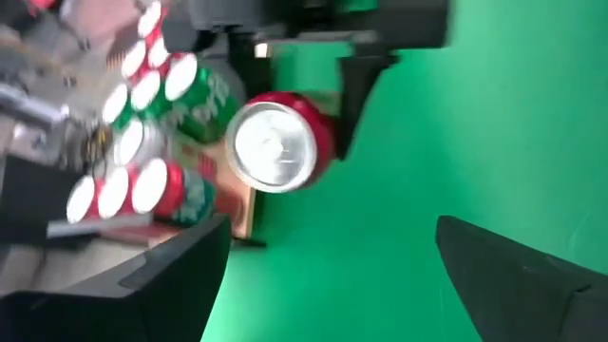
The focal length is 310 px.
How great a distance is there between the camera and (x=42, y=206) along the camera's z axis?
6.476ft

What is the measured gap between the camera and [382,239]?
0.35 m

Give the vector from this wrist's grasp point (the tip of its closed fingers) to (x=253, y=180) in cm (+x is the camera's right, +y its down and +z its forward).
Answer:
(-4.2, -1.5, 7.3)

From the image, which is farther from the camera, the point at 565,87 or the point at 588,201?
the point at 565,87

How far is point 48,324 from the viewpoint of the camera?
3.9cm

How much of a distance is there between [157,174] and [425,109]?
0.32 meters

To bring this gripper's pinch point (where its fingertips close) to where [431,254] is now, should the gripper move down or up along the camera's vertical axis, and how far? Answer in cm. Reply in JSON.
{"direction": "down", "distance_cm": 6.5}

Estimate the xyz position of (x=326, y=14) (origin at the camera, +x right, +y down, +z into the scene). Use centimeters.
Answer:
(1.2, -9.4, 18.1)

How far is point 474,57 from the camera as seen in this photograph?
37.4cm

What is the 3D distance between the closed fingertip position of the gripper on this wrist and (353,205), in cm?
27.8

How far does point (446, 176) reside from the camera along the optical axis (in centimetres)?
34.1

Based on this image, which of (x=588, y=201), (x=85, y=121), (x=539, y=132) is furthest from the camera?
(x=85, y=121)

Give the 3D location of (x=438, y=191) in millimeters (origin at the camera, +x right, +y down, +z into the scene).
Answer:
(145, 19, 339)

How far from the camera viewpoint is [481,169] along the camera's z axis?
326mm

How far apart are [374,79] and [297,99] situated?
46 mm

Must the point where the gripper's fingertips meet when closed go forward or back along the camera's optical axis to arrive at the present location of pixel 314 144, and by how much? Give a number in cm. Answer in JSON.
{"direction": "forward", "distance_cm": 5.7}

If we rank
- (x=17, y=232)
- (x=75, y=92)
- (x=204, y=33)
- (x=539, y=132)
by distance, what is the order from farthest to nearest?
1. (x=75, y=92)
2. (x=17, y=232)
3. (x=539, y=132)
4. (x=204, y=33)

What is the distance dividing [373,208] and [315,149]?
0.728 feet

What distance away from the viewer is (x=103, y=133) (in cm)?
265.0

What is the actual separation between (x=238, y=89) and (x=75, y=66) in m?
4.46

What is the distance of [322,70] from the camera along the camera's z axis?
0.49 m

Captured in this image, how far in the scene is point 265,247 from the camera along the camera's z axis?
16.54 inches

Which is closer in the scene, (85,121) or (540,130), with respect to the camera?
(540,130)

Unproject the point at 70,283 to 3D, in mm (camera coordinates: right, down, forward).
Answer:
(-1626, 757, 2096)

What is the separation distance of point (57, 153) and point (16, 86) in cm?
70.2

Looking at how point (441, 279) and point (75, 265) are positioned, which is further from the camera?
point (75, 265)

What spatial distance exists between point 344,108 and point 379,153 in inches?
8.35
